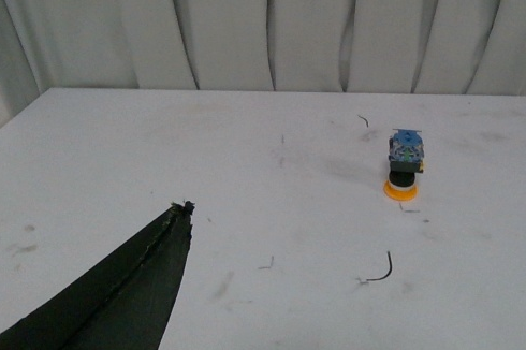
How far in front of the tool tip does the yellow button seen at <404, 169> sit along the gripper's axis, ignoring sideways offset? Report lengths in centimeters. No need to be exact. 29
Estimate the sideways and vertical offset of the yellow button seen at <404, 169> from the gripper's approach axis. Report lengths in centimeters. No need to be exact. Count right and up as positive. [+8, -21]
